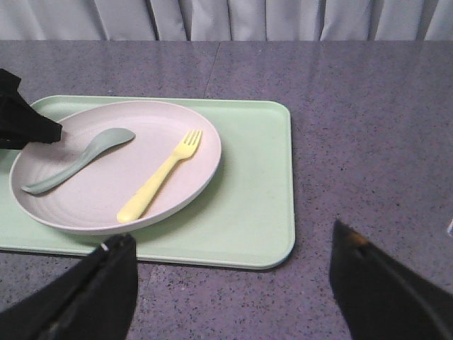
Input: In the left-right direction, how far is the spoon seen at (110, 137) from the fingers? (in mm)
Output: About 147 millimeters left.
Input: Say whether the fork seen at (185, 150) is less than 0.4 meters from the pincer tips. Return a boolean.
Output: true
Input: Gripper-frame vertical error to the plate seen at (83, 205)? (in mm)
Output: Go 104 millimeters down.
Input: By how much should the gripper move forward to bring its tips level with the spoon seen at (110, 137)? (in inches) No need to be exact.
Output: That'd be 13 inches.
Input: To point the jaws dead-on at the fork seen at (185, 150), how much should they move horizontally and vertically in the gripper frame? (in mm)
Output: The gripper should go 53 millimeters left and 65 millimeters down.
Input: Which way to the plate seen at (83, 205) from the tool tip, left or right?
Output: Hmm, left.
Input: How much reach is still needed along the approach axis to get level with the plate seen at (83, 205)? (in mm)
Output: About 234 millimeters.
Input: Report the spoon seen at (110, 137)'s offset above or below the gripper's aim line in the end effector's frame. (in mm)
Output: Shift 54 millimeters down.
